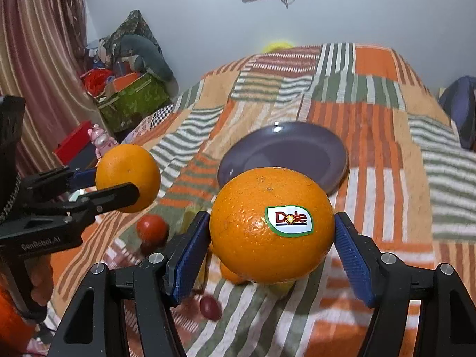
In terms of distance to the camera, between the red tomato at (x=151, y=228) and the large orange at (x=262, y=251) the larger belongs to the red tomato.
Relative to the camera, the Dole sticker sits at a depth of 90 millimeters.
The Dole sticker is roughly 14 millimeters across.
The camera is separated from the purple plate by 328 millimeters.
